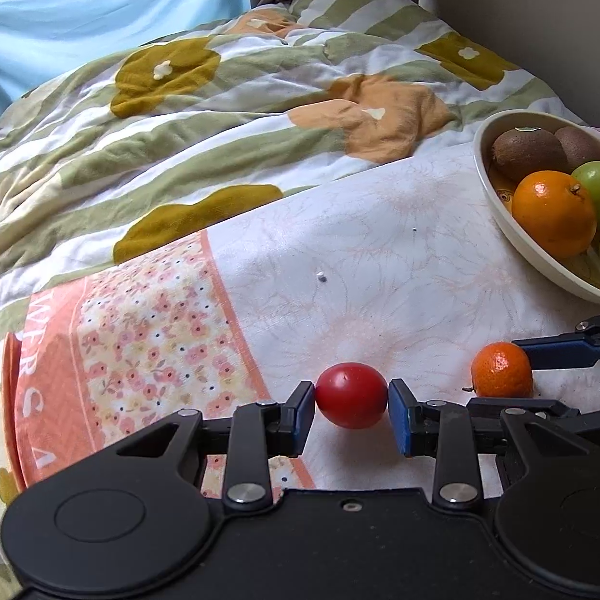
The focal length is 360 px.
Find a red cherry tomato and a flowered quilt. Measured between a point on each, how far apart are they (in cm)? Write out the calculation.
Red cherry tomato: pixel (351, 392), depth ≈ 14.8 cm
Flowered quilt: pixel (158, 141), depth ≈ 50.8 cm
Offset in the image plane ≈ 46.4 cm
Depth offset = 50.8 - 14.8 = 36.0 cm
Total distance = √(offset in the image plane² + depth offset²) = √(46.4² + 36.0²) = 58.7 cm
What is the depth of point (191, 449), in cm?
7.9
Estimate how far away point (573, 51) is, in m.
0.639
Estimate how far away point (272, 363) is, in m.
0.190
